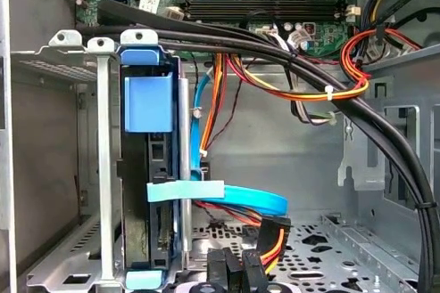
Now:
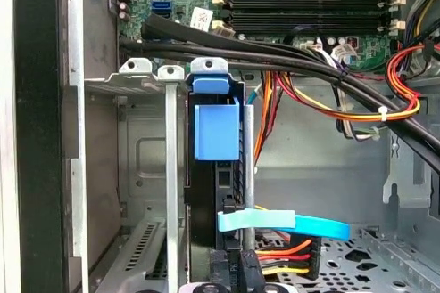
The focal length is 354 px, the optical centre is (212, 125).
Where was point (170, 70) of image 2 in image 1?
[101, 42]
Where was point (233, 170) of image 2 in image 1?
[166, 143]
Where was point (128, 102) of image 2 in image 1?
[88, 90]
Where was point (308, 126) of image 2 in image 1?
[269, 113]
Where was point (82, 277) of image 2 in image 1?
[9, 252]
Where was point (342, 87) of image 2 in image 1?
[293, 69]
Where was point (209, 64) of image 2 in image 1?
[139, 36]
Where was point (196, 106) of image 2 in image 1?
[126, 78]
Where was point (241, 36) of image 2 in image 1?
[198, 22]
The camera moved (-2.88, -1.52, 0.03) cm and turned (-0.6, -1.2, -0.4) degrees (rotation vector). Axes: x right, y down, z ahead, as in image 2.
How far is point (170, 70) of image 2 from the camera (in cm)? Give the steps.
In image 1: (101, 42)
Lens distortion: small
Corrected for the turn = (101, 42) rotated by (0.6, 1.2, 0.4) degrees = (109, 38)
Disparity in x = 109 − 170 = -61 px
Pixels from centre = 109 − 212 = -103 px
Depth = (focal length × move right − pixels from centre × move ahead) / disparity = (354 × (-2.88) − (-103) × 0.03) / (-61) = (-1019.52 − (-3.09)) / (-61) = -1016.43 / (-61) = 16.7 cm
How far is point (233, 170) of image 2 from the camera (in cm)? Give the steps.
In image 1: (166, 143)
Lens distortion: small
Corrected for the turn = (166, 143) rotated by (0.6, 1.2, 0.4) degrees = (173, 139)
Disparity in x = 173 − 233 = -60 px
Pixels from centre = 173 − 212 = -39 px
Depth = (focal length × move right − pixels from centre × move ahead) / disparity = (354 × (-2.88) − (-39) × 0.03) / (-60) = (-1019.52 − (-1.17)) / (-60) = -1018.35 / (-60) = 17.0 cm
